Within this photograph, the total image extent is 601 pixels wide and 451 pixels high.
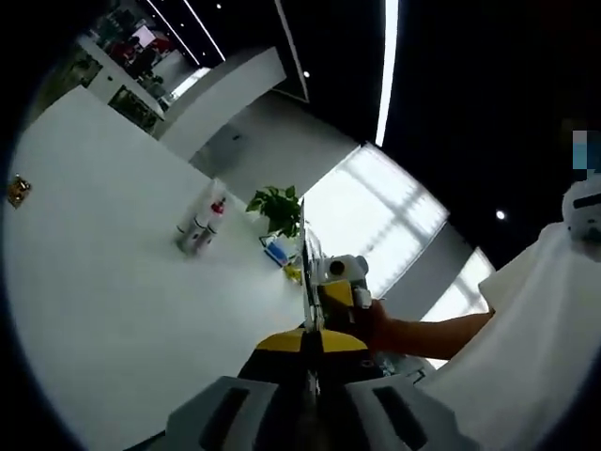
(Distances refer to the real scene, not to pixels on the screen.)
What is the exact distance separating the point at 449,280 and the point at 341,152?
252.1 centimetres

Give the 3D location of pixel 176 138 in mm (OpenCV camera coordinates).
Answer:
(-1884, -1401, 2056)

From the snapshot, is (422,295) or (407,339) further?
(422,295)

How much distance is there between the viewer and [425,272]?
7.828ft

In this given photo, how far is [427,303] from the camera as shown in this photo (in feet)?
7.55

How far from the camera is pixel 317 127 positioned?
2.98m

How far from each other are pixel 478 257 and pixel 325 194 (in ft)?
8.66

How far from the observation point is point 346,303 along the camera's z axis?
178mm

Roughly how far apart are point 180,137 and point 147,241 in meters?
2.76

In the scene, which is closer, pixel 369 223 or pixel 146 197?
pixel 146 197

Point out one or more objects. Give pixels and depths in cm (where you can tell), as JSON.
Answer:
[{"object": "white counter", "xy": [103, 282]}, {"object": "green potted plant", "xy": [277, 209], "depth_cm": 121.3}]

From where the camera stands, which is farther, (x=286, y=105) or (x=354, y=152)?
(x=286, y=105)

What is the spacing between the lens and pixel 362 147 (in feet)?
9.40

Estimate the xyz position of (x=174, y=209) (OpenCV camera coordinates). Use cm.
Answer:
(-41.2, -8.6, 49.5)

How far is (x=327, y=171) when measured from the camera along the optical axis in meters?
2.83

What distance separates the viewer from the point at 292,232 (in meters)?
1.31

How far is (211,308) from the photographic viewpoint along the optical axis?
0.34 meters

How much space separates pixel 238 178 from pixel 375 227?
7.381 ft
